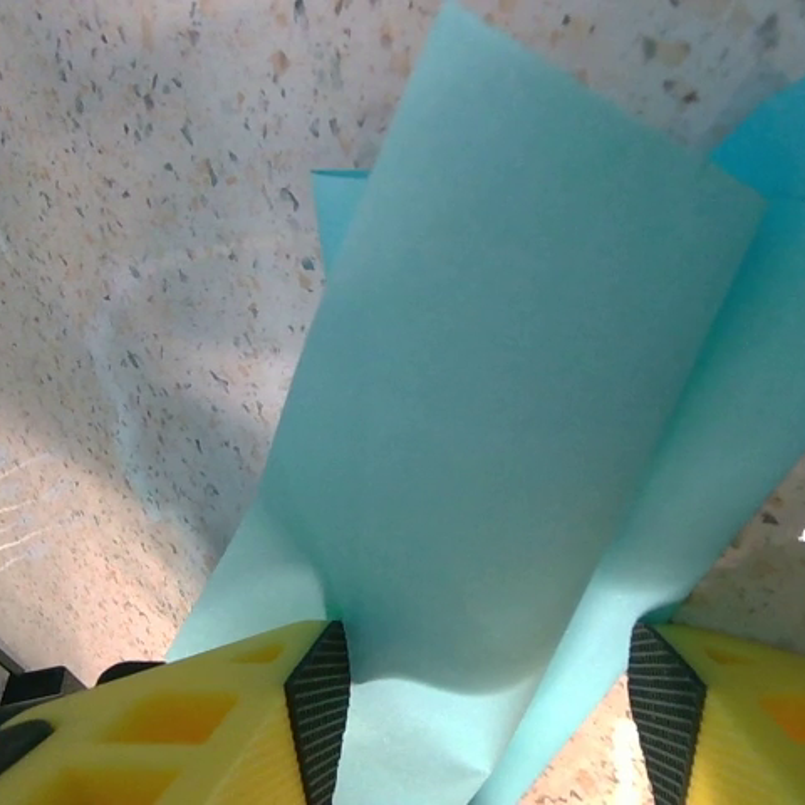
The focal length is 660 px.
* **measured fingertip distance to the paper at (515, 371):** 0.042 m
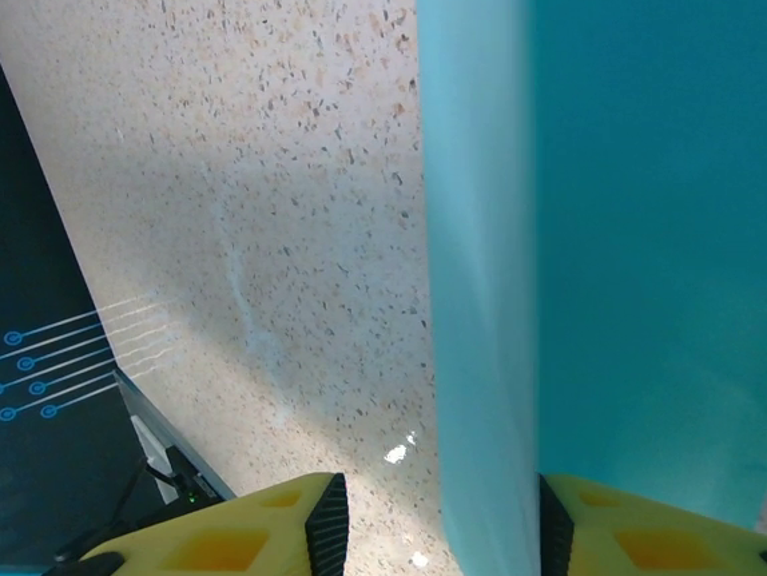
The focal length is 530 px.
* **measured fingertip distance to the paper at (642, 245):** 0.061 m
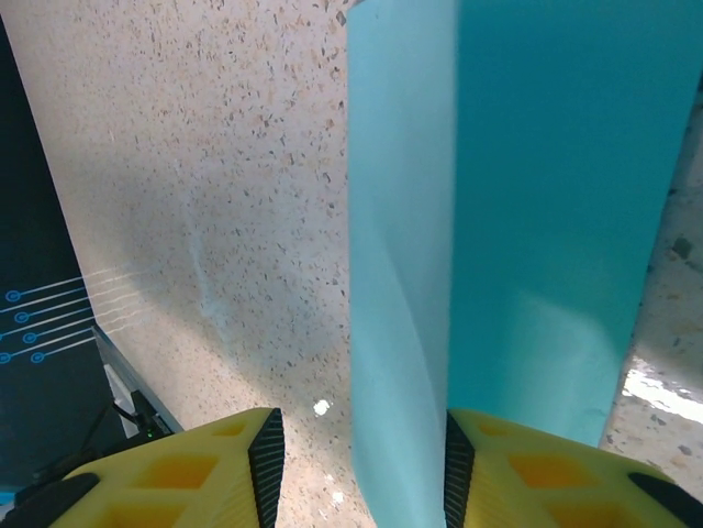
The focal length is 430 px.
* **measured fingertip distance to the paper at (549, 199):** 0.066 m
